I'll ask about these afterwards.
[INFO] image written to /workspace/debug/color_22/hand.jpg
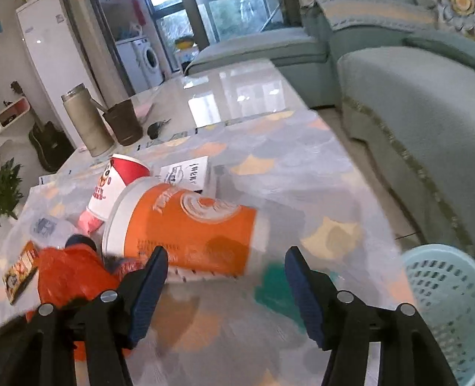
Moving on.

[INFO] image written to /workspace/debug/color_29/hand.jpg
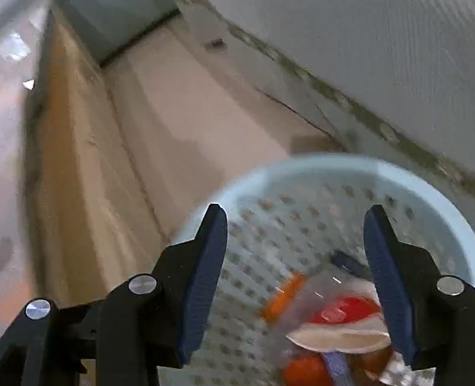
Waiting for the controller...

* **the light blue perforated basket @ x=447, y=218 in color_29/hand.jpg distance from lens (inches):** 9.2
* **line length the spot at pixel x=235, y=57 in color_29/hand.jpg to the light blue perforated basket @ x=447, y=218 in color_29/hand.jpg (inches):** 23.9
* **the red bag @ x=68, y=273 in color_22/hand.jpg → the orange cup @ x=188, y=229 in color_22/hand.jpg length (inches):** 4.2
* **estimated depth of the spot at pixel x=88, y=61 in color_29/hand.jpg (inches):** 37.1
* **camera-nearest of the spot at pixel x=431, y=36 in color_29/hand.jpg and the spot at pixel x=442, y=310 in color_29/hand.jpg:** spot at pixel x=442, y=310 in color_29/hand.jpg
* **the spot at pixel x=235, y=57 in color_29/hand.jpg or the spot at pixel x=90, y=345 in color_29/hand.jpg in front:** spot at pixel x=90, y=345 in color_29/hand.jpg
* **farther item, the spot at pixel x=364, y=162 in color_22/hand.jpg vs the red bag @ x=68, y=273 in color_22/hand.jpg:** spot at pixel x=364, y=162 in color_22/hand.jpg
